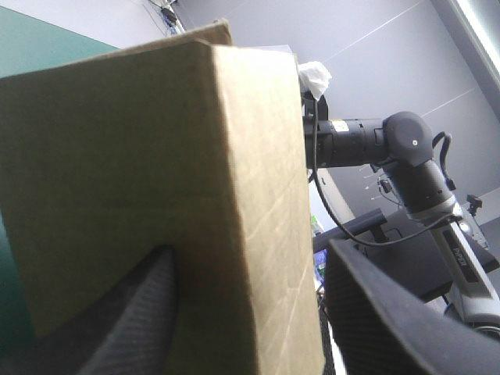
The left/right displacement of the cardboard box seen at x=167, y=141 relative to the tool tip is 24 mm to the left.
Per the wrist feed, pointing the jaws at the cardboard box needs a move up.
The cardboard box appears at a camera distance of 110 mm.
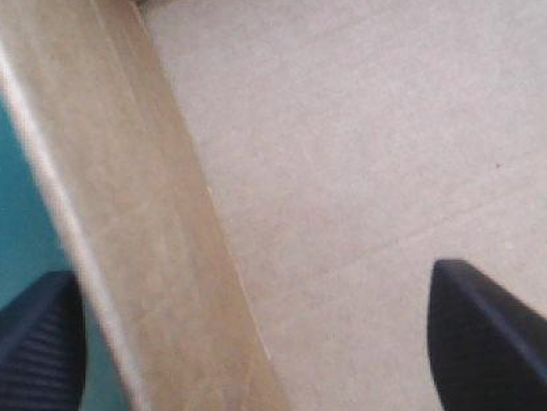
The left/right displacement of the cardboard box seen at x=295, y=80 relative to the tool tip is 14 mm to the right.
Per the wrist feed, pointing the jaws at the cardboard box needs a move up.
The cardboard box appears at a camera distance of 205 mm.
